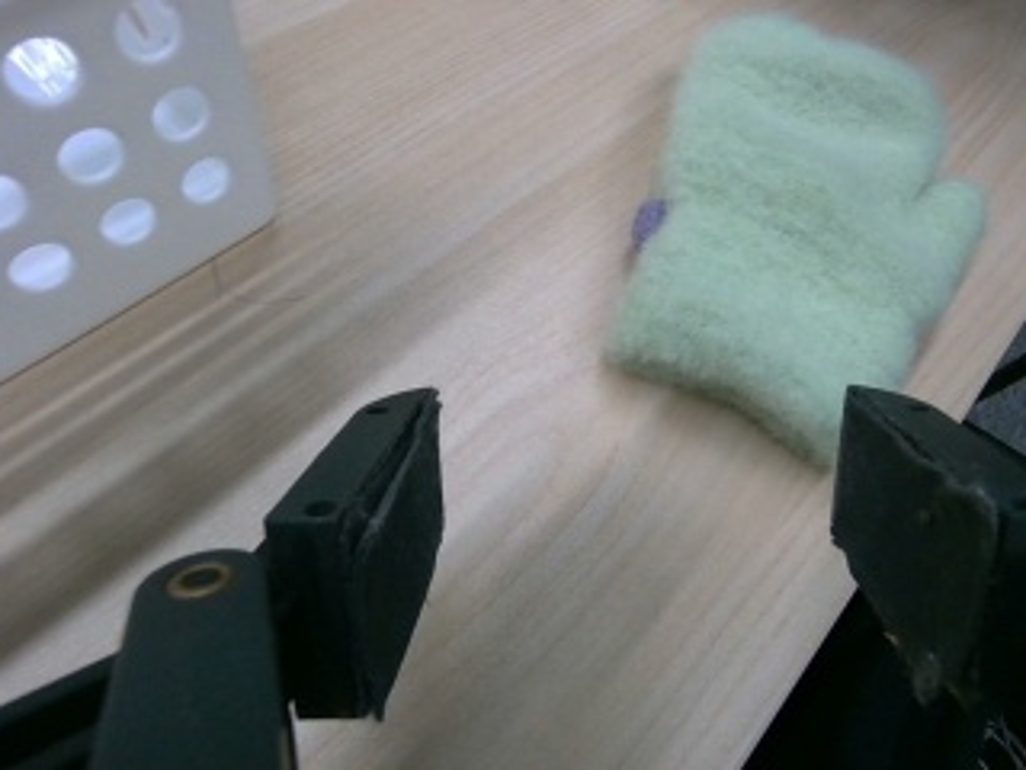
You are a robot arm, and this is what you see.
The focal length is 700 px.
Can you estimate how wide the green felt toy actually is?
70 millimeters

